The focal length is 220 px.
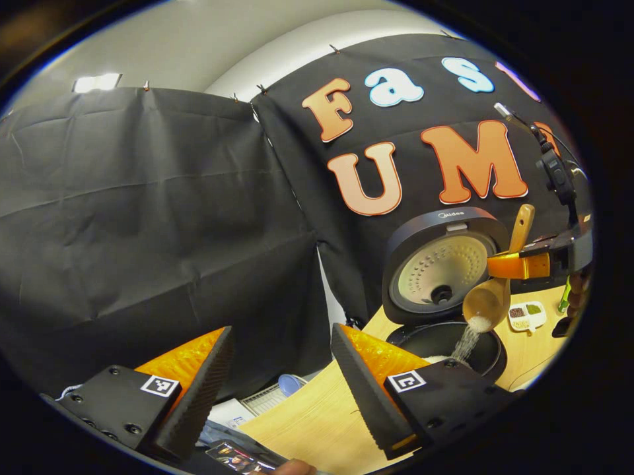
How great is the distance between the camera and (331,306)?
1.32m

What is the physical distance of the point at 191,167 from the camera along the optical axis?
1.980 ft

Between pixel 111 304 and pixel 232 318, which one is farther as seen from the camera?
pixel 232 318

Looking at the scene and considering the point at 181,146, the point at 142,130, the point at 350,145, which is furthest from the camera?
the point at 350,145

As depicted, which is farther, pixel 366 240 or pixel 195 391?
pixel 366 240

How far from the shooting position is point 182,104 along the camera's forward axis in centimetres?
58.0

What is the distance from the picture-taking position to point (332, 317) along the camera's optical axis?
135.2cm

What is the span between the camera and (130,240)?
1.306 ft

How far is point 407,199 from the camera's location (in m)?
0.74

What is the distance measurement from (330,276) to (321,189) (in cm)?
56.0

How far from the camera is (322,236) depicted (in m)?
1.09

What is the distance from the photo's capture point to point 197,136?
64.0cm

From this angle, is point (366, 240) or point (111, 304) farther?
point (366, 240)

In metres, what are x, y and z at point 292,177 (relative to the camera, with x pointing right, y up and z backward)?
(-0.118, 0.347, -1.033)

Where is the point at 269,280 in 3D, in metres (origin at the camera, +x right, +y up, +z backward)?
(-0.191, -0.198, -0.825)

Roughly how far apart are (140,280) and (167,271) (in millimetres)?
90

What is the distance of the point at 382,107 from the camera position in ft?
2.17

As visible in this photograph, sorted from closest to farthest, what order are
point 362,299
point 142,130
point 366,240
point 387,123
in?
point 142,130
point 387,123
point 366,240
point 362,299

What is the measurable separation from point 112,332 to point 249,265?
0.55 m

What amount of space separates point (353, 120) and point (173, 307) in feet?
3.34

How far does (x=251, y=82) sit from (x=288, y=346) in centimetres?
193.4

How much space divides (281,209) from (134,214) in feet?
2.19

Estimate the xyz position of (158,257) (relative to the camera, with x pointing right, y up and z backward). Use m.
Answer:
(-0.434, -0.064, -0.463)
